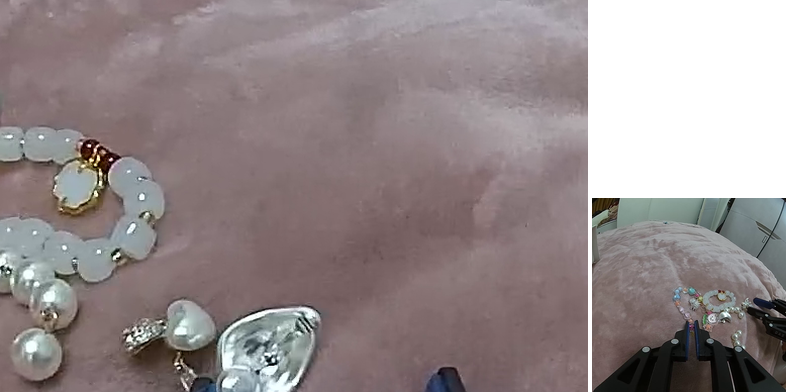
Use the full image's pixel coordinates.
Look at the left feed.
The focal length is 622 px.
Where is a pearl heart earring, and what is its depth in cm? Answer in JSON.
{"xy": [179, 330], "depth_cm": 12.5}
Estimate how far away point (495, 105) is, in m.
0.16
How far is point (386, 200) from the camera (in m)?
0.14
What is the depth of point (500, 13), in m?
0.19
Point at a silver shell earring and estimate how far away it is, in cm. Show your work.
Location: (270, 353)
Endpoints: (215, 360), (312, 360)
Span in the image = 312 - 215 = 97 px
Physical span: about 2.0 cm
Depth = focal length * physical span / span in the image = 622 * 2.0 / 97 = 12.8 cm
